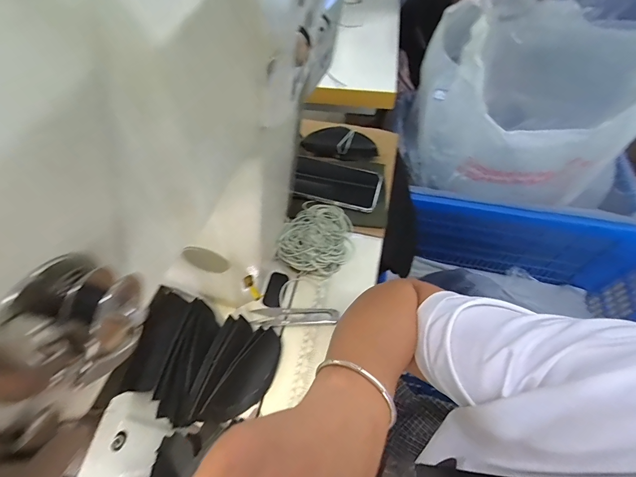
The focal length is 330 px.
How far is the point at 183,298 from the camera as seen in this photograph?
43.8 cm

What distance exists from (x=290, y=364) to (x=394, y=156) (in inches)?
15.64

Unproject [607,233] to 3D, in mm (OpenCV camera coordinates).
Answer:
(655, -11, 754)

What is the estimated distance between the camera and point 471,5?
720 millimetres

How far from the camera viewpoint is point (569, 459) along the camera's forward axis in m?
0.197

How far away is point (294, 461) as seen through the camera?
0.170 metres

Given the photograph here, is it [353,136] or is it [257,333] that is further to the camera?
[353,136]

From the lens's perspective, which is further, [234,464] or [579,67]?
[579,67]

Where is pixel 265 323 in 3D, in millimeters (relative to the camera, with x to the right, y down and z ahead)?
(-69, 112, 441)

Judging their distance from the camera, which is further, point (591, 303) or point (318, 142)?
point (591, 303)

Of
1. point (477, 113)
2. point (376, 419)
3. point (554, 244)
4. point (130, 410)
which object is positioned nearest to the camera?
point (376, 419)

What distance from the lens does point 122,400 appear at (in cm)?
37.5

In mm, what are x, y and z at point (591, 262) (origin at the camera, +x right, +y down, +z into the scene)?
(691, 61, 843)

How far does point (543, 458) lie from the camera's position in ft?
0.686

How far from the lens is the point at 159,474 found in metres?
0.326

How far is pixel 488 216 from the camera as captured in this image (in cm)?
80.8

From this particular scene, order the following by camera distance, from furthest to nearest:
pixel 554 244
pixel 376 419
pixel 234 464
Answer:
pixel 554 244 → pixel 376 419 → pixel 234 464

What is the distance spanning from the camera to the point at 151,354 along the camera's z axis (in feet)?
1.317

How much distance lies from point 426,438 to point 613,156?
29.39 inches

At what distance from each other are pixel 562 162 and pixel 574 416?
0.686m

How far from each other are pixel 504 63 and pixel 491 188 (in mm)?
262

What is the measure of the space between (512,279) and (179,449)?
939 millimetres
